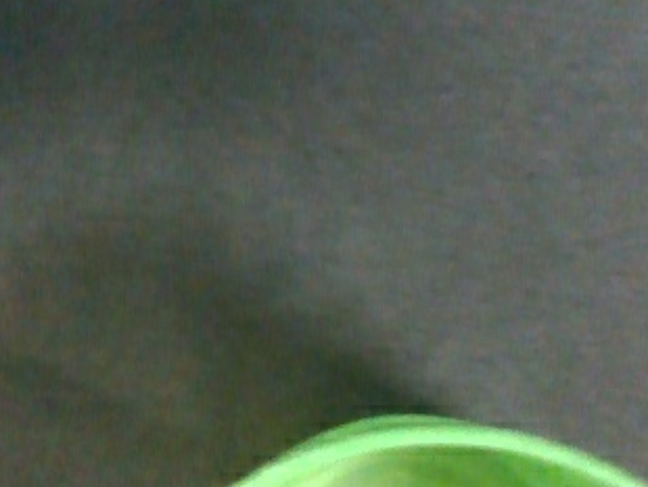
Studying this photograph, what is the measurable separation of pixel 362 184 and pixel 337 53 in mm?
23

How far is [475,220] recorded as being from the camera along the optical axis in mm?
213

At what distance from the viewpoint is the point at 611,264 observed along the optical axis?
21.3 centimetres

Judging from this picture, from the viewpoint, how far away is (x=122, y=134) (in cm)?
21.4

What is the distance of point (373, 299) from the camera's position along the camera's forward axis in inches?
8.41

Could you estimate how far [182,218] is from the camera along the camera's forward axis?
0.214 m

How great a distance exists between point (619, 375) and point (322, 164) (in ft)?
0.200

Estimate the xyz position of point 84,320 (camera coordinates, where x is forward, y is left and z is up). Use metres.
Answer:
(0.215, 0.040, -0.013)

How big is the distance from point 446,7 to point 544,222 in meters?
0.040

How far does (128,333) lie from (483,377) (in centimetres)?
6.0

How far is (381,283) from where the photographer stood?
21.4cm

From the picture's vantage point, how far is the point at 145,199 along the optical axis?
214 mm

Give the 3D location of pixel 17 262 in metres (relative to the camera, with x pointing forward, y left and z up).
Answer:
(0.215, 0.052, -0.003)

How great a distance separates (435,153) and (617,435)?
0.056 m

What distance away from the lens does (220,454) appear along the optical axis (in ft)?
0.703

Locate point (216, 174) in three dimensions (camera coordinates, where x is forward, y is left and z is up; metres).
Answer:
(0.214, 0.018, 0.012)

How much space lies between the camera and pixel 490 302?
213 millimetres
